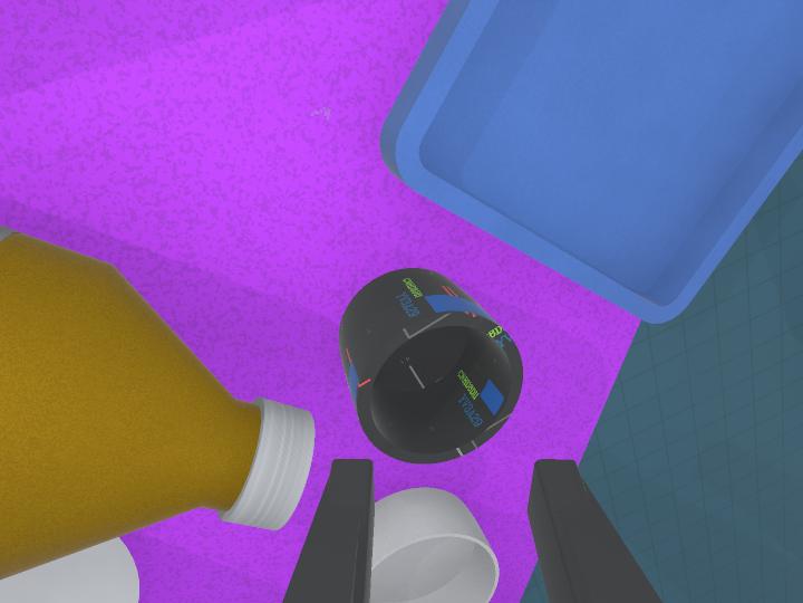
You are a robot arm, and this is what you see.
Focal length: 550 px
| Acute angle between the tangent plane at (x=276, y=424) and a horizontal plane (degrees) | 72° |
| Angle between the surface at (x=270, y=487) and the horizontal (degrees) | 17° |
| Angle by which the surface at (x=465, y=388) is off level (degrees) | 89° |
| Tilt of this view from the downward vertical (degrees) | 28° |
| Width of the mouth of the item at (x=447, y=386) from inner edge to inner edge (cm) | 4 cm |
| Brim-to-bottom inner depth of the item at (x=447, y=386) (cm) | 3 cm |
